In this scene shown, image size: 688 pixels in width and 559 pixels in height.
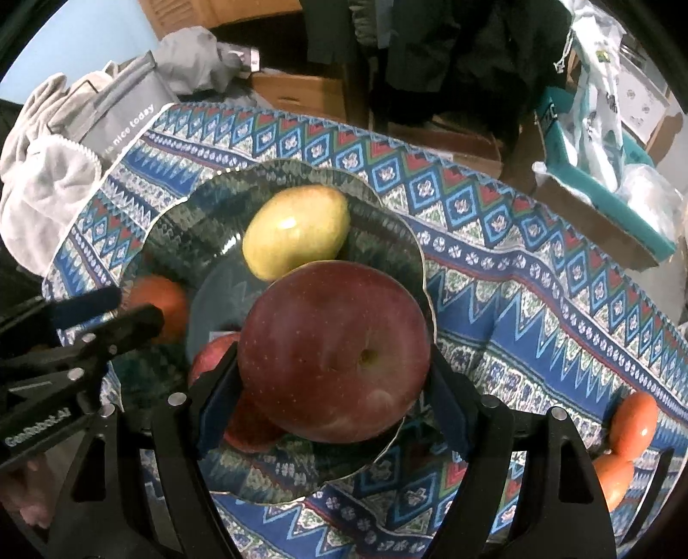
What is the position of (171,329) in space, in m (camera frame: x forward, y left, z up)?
(0.152, 0.107, -0.034)

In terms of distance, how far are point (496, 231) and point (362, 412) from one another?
0.178 meters

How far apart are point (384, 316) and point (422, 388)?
35 mm

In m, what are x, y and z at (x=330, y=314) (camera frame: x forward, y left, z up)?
(0.084, 0.001, -0.011)

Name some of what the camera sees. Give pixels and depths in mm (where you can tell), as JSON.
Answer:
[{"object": "small red apple", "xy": [211, 353], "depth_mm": 132}, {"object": "cloth", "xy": [516, 301], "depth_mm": 140}, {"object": "yellow-green fruit", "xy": [295, 230], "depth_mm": 161}, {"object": "dark glass plate", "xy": [172, 224]}, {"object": "large red apple", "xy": [336, 348], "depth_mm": 82}]

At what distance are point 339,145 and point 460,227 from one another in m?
0.133

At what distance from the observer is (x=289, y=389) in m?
0.082

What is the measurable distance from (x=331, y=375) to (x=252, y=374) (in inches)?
1.14

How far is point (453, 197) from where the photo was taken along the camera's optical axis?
198mm

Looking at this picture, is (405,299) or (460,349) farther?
(460,349)

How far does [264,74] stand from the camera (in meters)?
0.602

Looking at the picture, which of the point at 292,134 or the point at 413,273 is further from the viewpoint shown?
the point at 292,134

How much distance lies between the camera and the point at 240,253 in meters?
0.218

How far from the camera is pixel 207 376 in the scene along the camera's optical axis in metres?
0.084

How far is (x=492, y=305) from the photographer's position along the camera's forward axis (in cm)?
15.0

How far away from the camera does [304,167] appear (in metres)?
0.185

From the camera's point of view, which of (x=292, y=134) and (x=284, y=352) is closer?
(x=284, y=352)

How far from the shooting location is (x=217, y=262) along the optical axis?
218 mm
